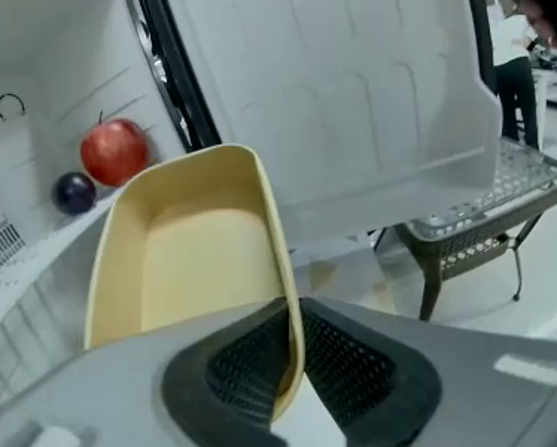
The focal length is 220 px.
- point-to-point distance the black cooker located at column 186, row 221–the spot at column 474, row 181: Can't see any black cooker.
- range the spot at column 97, row 210 to the red apple located at column 115, row 149: 7.1 cm.
- the spot at column 261, row 124 depth: 25.8 cm.
